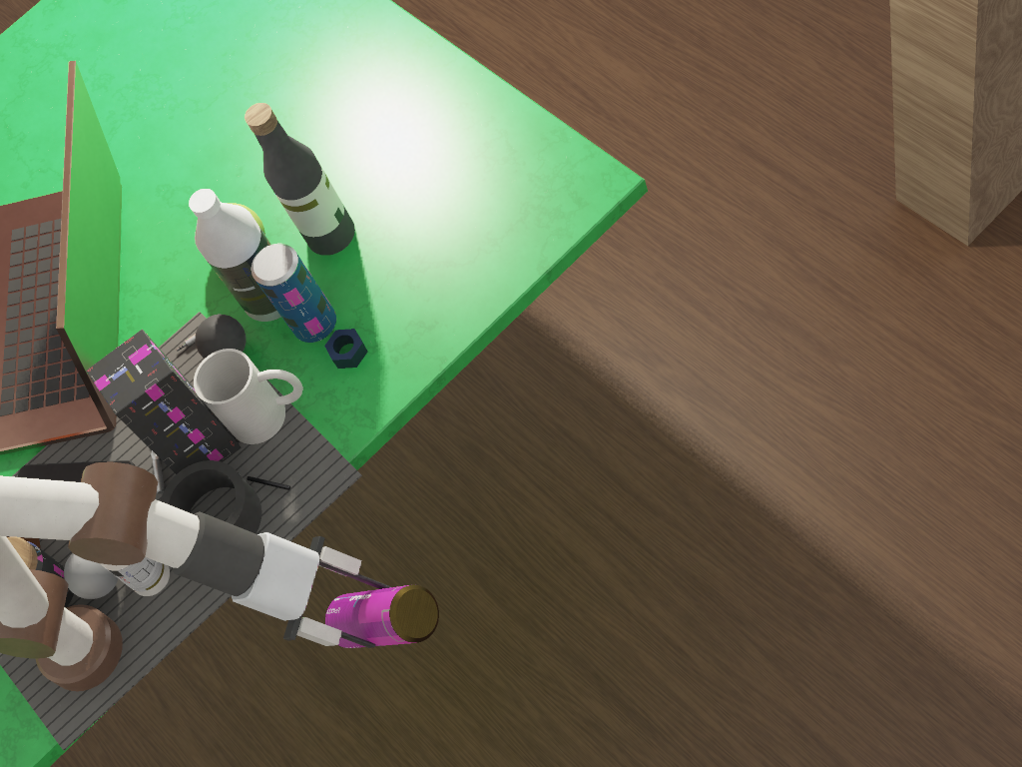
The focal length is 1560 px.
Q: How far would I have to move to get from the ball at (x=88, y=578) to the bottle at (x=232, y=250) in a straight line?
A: 0.38 m
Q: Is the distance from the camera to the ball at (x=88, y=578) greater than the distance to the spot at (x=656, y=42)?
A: nope
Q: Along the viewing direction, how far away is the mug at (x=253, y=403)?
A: 1.65 m
